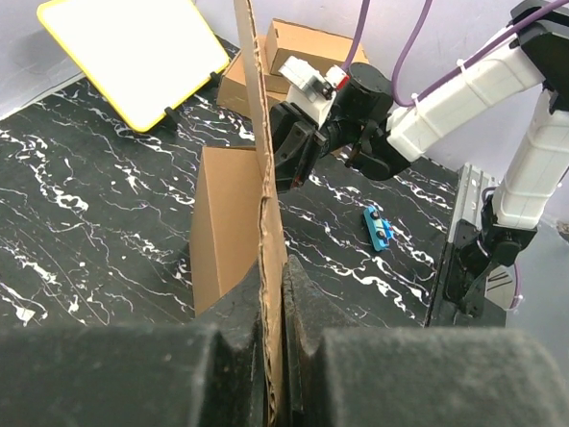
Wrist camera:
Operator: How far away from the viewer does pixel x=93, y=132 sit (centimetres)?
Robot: 59.4 cm
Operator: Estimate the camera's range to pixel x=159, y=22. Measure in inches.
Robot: 25.8 in
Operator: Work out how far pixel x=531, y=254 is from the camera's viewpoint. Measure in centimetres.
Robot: 75.2 cm
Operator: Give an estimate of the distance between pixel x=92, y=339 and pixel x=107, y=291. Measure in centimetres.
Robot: 47.6 cm
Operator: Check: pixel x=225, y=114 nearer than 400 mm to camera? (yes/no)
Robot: No
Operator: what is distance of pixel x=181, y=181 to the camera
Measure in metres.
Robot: 0.589 m
